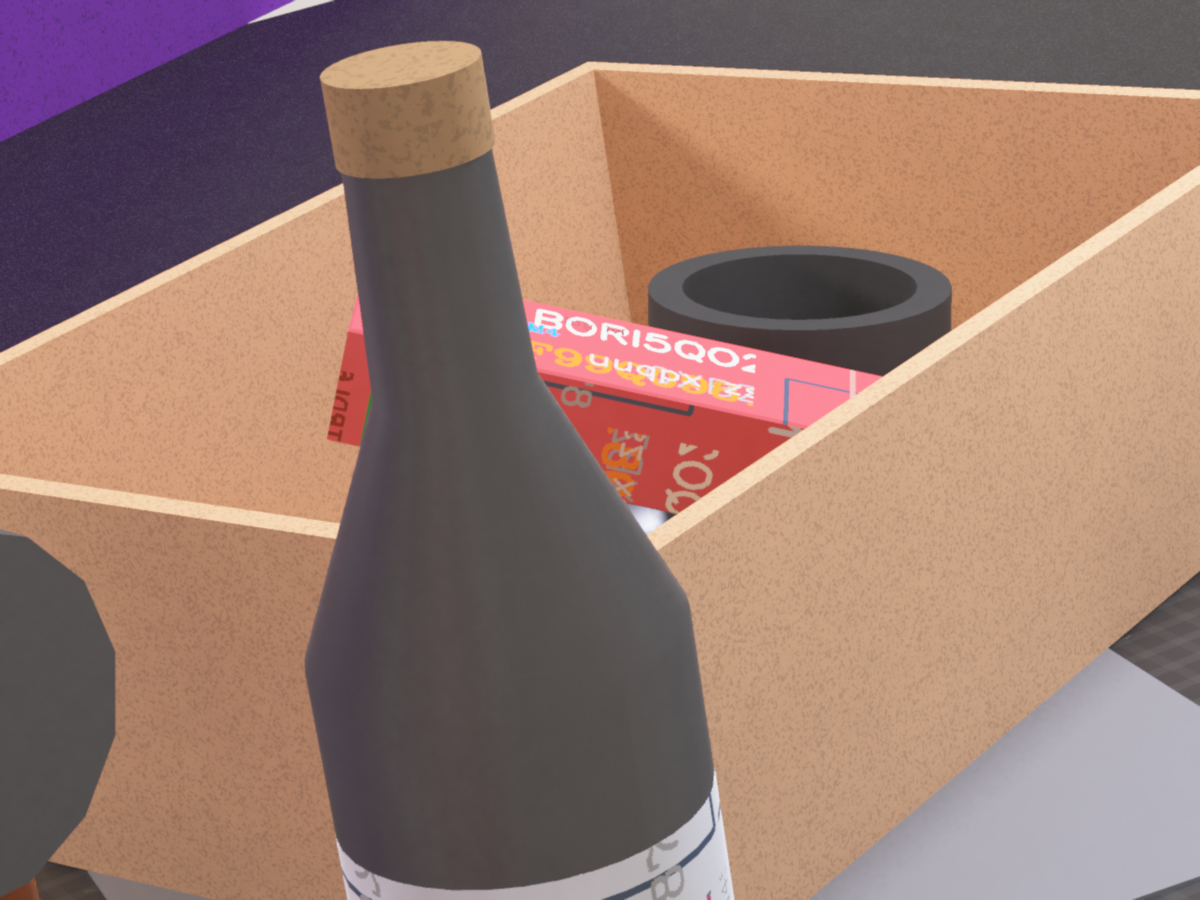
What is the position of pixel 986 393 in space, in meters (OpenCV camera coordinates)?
(0.109, -0.016, 1.039)

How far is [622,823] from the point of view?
2.289 feet

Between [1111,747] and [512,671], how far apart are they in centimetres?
40.2

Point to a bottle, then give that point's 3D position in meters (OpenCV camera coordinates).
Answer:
(487,561), at (-0.021, 0.021, 0.684)

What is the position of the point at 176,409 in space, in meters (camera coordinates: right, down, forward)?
(-0.138, -0.013, 1.199)

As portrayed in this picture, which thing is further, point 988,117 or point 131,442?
point 988,117

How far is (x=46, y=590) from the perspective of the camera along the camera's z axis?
877 mm

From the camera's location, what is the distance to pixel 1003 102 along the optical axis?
1.259 m

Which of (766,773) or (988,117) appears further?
(988,117)

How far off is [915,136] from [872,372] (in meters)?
0.159

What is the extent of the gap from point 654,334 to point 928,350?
0.119 meters

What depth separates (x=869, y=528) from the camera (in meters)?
0.996

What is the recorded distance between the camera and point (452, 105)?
26.33 inches

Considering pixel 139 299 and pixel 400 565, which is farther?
pixel 139 299

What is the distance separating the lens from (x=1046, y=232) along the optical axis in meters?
1.269

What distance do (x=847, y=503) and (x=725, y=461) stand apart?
0.362 ft

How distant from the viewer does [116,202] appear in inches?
202.46

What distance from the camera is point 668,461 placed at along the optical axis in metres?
1.093
